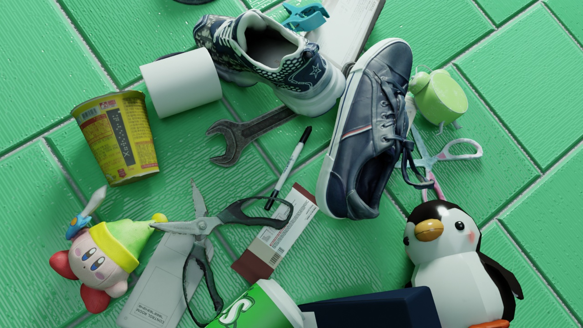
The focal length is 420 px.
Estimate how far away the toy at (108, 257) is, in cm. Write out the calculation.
Edge pixels: (156, 213), (97, 313)
True span ≈ 15.4 cm
Apparent span = √((156 - 97)² + (313 - 213)²) = 116 px
Distance from the camera = focal length × true span / apparent span = 420 × 15.4 / 116 = 55.8 cm
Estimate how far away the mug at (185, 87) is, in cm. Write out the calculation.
Edge pixels: (148, 93), (216, 70)
True span ≈ 10.6 cm
Apparent span = √((216 - 148)² + (93 - 70)²) = 72 px
Distance from the camera = focal length × true span / apparent span = 420 × 10.6 / 72 = 61.8 cm
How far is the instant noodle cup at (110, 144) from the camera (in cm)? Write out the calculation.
Edge pixels: (105, 94), (131, 182)
True span ≈ 12.6 cm
Apparent span = √((131 - 105)² + (182 - 94)²) = 92 px
Distance from the camera = focal length × true span / apparent span = 420 × 12.6 / 92 = 57.5 cm
